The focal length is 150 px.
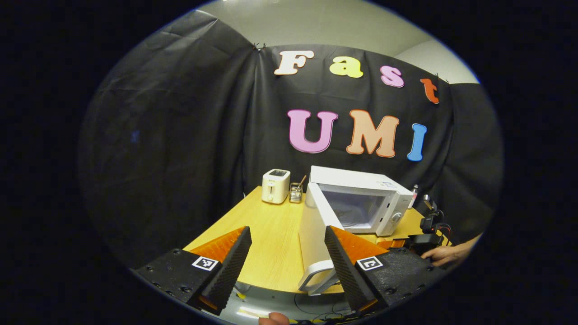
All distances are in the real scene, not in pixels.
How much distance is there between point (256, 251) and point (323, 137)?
75.4 cm

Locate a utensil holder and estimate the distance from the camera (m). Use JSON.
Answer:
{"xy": [296, 192], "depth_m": 0.720}

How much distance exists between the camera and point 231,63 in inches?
24.37

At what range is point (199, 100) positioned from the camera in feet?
1.73

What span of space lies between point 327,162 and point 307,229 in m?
0.59

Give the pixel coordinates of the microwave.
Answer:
[361, 198]

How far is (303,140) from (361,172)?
428mm

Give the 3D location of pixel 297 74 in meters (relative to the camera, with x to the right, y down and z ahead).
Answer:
(0.064, -0.707, 0.804)

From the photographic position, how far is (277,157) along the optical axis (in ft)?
3.03

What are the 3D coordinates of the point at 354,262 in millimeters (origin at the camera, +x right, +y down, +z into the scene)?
(47, 78, 72)

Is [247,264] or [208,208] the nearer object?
[247,264]

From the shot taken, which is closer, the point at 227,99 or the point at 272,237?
the point at 272,237

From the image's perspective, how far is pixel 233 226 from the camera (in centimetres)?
46.2

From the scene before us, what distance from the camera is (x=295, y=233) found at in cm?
47.2

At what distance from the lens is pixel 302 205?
69.6cm

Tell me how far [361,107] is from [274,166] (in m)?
0.70

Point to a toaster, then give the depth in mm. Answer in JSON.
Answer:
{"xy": [276, 186], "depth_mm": 659}

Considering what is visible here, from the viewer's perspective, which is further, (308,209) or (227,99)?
(227,99)

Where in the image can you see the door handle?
(316, 280)

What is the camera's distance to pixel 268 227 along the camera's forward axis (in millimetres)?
493

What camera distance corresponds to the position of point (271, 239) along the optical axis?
0.42 meters
